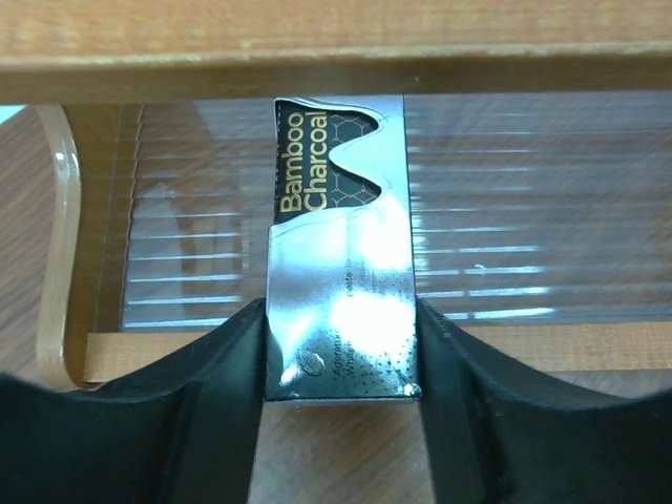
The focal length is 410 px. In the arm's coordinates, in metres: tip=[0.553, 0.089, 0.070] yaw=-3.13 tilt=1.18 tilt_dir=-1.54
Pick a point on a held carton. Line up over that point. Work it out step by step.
Held carton: at (341, 285)
Where the gripper would land: (340, 308)
Gap right in the picture: about 0.001 m
Gap up in the picture: about 0.004 m
Picture right, in the arm's axes = (cos(yaw), sin(yaw)) = (cos(-3.13), sin(-3.13)) = (-1.000, -0.012)
Picture up, in the arm's axes = (-sin(yaw), cos(yaw)) = (0.012, -1.000)
Move = gap right * picture right + gap up * picture up = 0.001 * (-1.000, -0.012) + 0.004 * (0.012, -1.000) = (-0.001, -0.004) m
New position = tip + move = (0.553, 0.089) + (-0.001, -0.004) = (0.552, 0.085) m
Distance to move = sqrt((-0.001)^2 + (-0.004)^2) = 0.004 m
Lined up already (within 0.02 m)? 0.004 < 0.02, so yes
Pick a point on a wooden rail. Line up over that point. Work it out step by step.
Wooden rail: at (336, 47)
Where the gripper would land: (340, 308)
Gap right in the picture: about 0.004 m
Gap up in the picture: about 0.009 m
Picture right, in the arm's axes = (cos(yaw), sin(yaw)) = (cos(-3.13), sin(-3.13)) = (-1.000, -0.012)
Picture up, in the arm's axes = (-sin(yaw), cos(yaw)) = (0.012, -1.000)
Move = gap right * picture right + gap up * picture up = 0.004 * (-1.000, -0.012) + 0.009 * (0.012, -1.000) = (-0.004, -0.009) m
New position = tip + move = (0.553, 0.089) + (-0.004, -0.009) = (0.549, 0.080) m
Distance to move = sqrt((-0.004)^2 + (-0.009)^2) = 0.010 m
Lined up already (within 0.02 m)? 0.010 < 0.02, so yes
